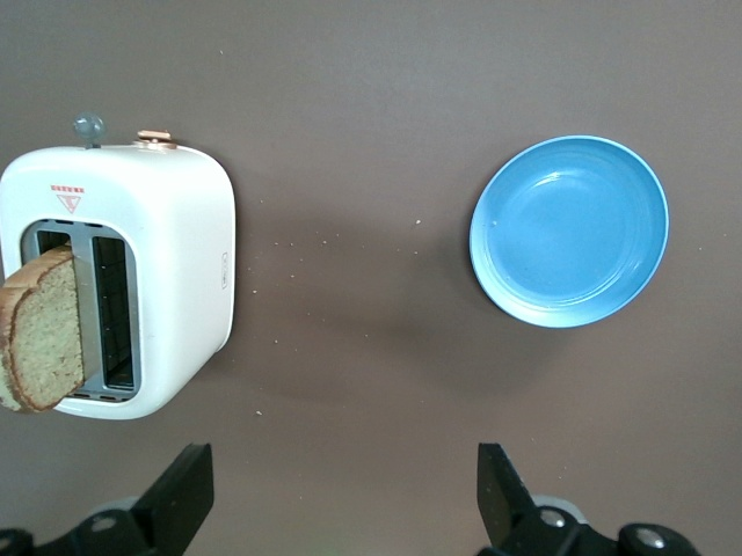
Question: Which way should the camera pan to push the white toaster further from the centre of the view, left or right?
Answer: right

Question: Would shoving the white toaster leftward bring it closer to the middle of the picture?
Answer: no

Question: If I pad the canvas so the blue plate located at x=570, y=222 ends up centred, which side needs no padding, left or right?
Answer: left

Question: Would you need to add to the blue plate located at x=570, y=222's x-coordinate to reach the centre's x?
Answer: no

